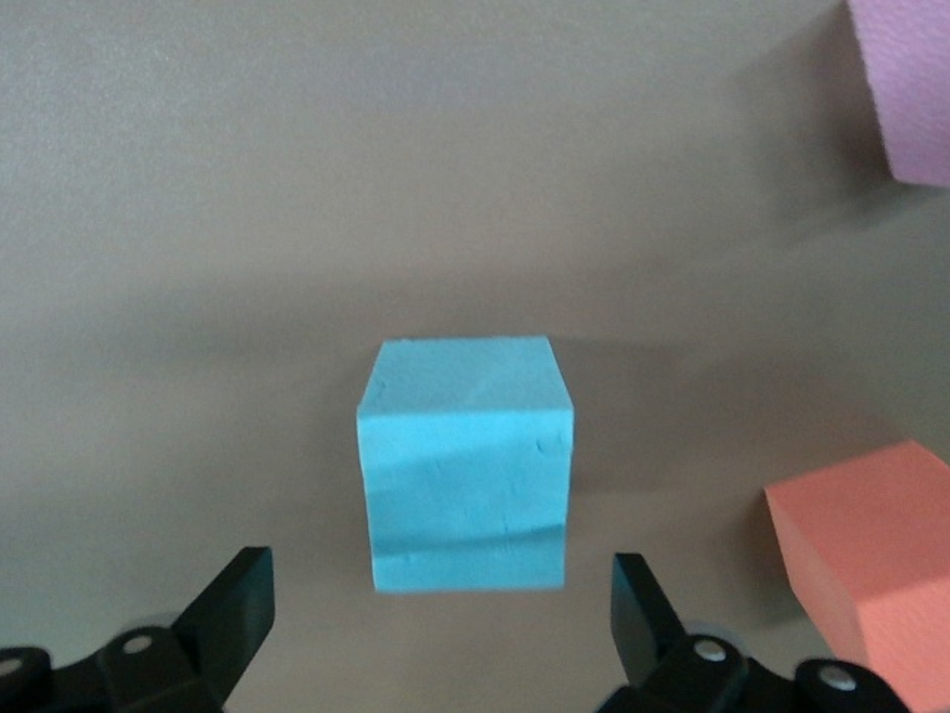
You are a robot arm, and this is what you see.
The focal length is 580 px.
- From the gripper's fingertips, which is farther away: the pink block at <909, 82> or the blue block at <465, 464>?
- The pink block
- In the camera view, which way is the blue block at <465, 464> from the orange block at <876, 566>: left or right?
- Left
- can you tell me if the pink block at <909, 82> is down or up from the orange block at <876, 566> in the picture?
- Up
